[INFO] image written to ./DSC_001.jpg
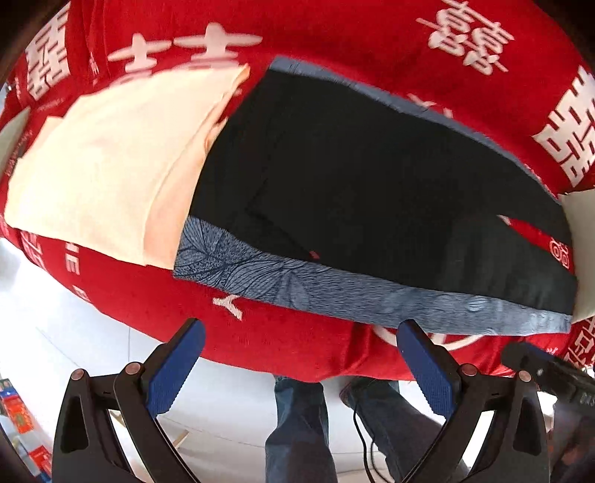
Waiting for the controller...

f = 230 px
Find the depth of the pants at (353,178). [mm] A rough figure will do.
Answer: ~257 millimetres
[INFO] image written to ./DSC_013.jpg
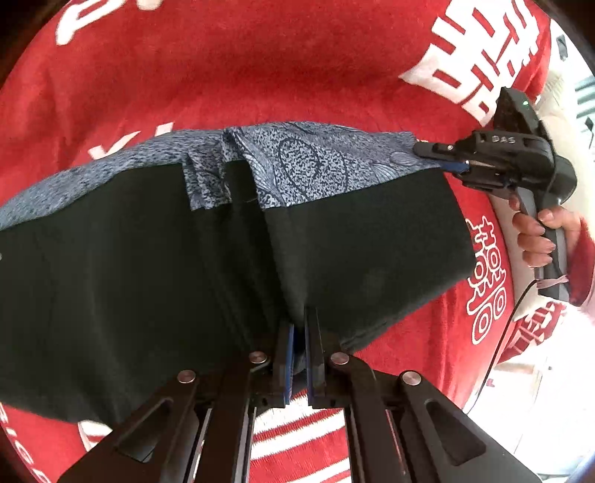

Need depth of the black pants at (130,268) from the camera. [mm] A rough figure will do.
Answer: ~109 millimetres
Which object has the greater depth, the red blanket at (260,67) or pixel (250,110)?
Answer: pixel (250,110)
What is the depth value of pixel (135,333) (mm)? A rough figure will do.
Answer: ~102 millimetres
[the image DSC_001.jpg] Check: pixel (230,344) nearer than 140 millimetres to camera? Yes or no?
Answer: no
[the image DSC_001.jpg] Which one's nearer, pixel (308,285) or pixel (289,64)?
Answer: pixel (308,285)
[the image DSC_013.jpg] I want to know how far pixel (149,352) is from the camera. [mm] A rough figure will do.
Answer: ~102 millimetres
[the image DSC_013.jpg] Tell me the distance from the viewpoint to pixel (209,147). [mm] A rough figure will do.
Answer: ~127 millimetres
